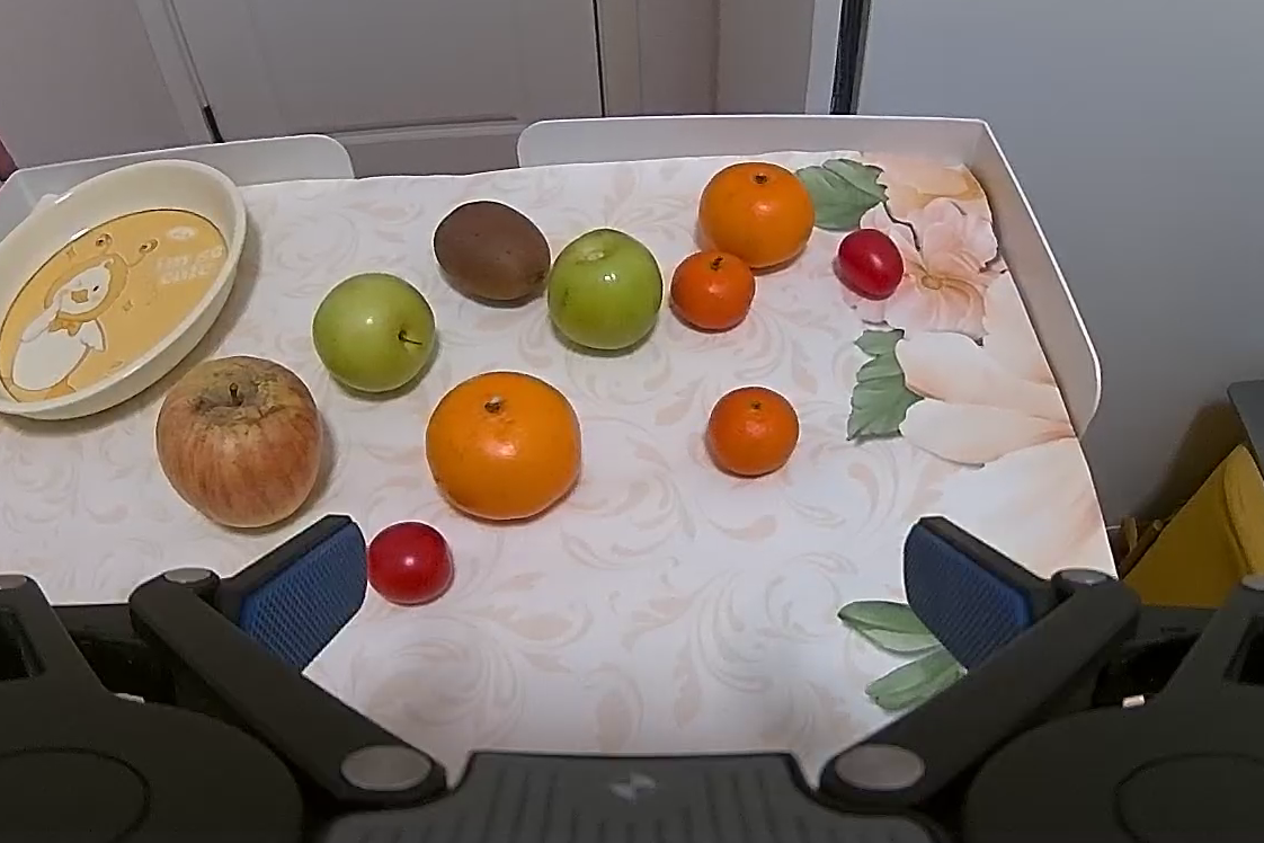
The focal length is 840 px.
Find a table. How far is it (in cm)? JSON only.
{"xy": [620, 648], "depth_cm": 29.7}
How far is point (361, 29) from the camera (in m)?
1.340
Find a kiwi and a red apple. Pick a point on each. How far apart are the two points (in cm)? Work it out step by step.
Kiwi: at (492, 251), depth ≈ 40.4 cm
Red apple: at (239, 440), depth ≈ 29.7 cm
Difference across the image ≈ 11.5 cm
Depth difference = 40.4 - 29.7 = 10.7 cm
Total distance = √(difference across the image² + depth difference²) = √(11.5² + 10.7²) = 15.7 cm
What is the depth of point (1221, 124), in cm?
52.6
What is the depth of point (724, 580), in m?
0.314
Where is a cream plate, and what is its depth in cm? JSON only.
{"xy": [214, 197], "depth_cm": 46.1}
